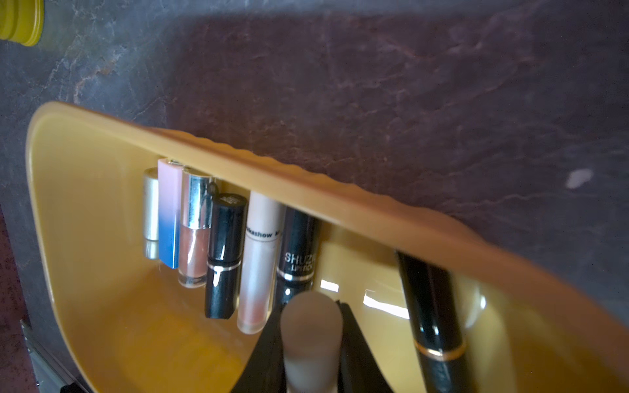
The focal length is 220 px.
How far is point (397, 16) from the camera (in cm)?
9.2
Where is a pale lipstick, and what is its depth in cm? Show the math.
Pixel: (310, 340)
Edge pixels: (282, 342), (341, 342)
Size in the image = 341 − 282 = 59 px
Real size ≈ 1.9 cm
Depth = focal length × real size ÷ size in the image = 220 × 1.9 ÷ 59 = 7.1 cm
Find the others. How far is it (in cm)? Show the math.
Pixel: (224, 255)
Edge pixels: (219, 319), (231, 193)
Size in the image = √((231 − 219)² + (319 − 193)²) = 127 px
Real size ≈ 7.7 cm
Depth = focal length × real size ÷ size in the image = 220 × 7.7 ÷ 127 = 13.3 cm
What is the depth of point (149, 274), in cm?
18.4
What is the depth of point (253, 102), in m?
0.129
